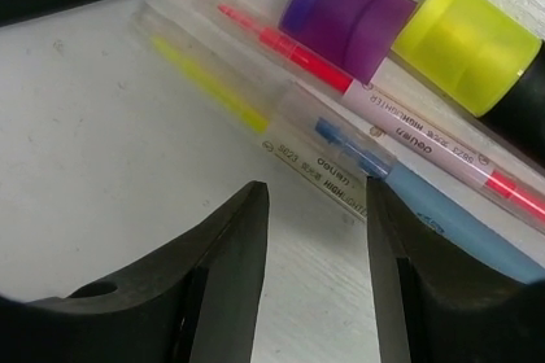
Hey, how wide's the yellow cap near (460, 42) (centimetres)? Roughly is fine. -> ~3 centimetres
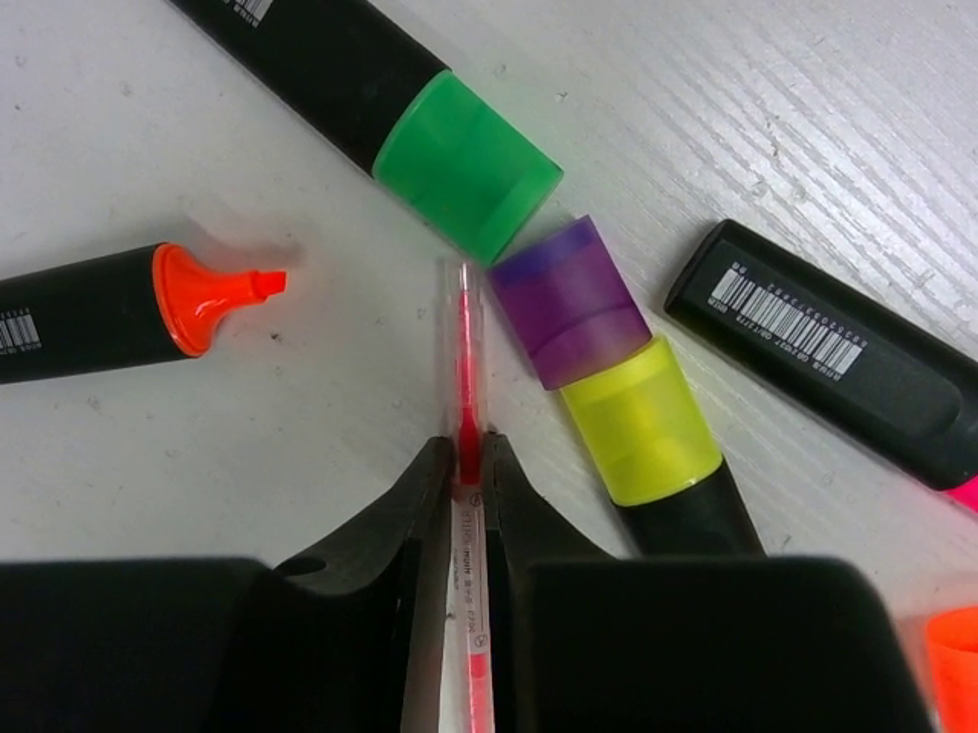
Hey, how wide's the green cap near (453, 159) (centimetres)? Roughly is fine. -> ~3 centimetres
